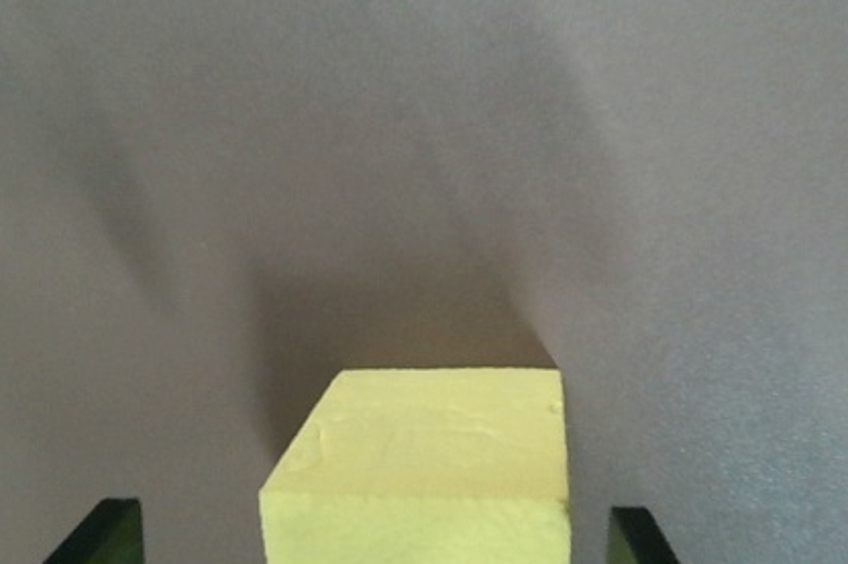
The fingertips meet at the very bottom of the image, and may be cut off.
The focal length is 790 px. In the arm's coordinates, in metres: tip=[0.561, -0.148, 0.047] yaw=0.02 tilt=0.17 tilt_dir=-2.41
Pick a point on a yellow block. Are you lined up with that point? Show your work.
Yellow block: at (416, 495)
Going straight down, the gripper lands at: (376, 547)
Offset right in the image ≈ 0.009 m
Offset up in the image ≈ 0.017 m
Image right, in the arm's axes = (cos(yaw), sin(yaw)) = (cos(0.02), sin(0.02)) = (1.000, 0.020)
Image up, in the arm's axes = (-sin(yaw), cos(yaw)) = (-0.020, 1.000)
Move = offset right × image right + offset up × image up = 0.009 × (1.000, 0.020) + 0.017 × (-0.020, 1.000) = (0.009, 0.017) m
New position = tip + move = (0.561, -0.148) + (0.009, 0.017) = (0.570, -0.131) m
Length of the move = √(0.009² + 0.017²) = 0.019 m
Lined up (within 0.02 m)? 0.019 < 0.02, so yes
